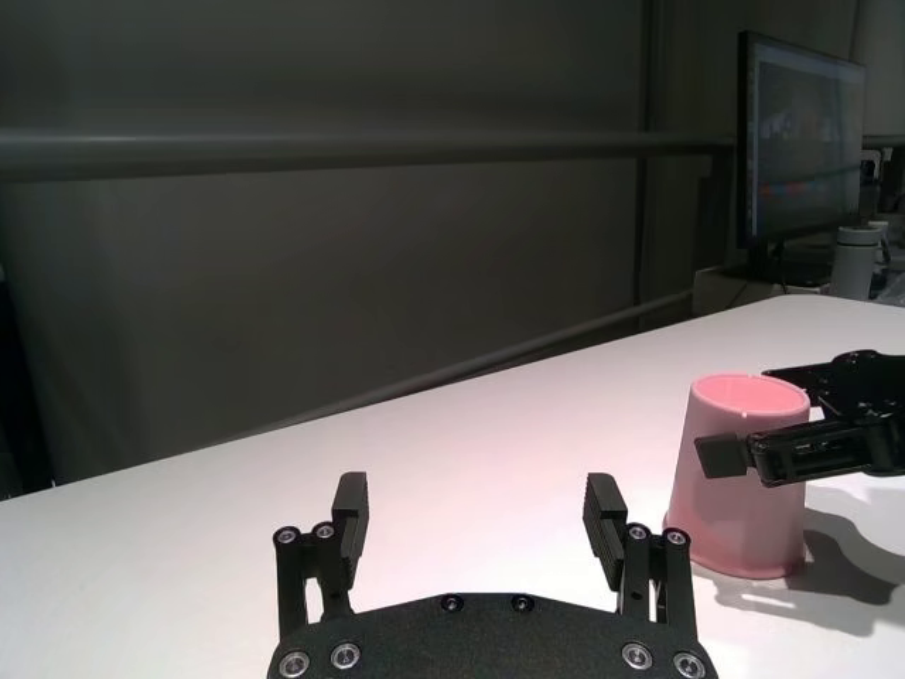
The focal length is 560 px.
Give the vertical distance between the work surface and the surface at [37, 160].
215 mm
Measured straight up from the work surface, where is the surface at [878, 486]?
0 mm
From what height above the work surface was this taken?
196 mm
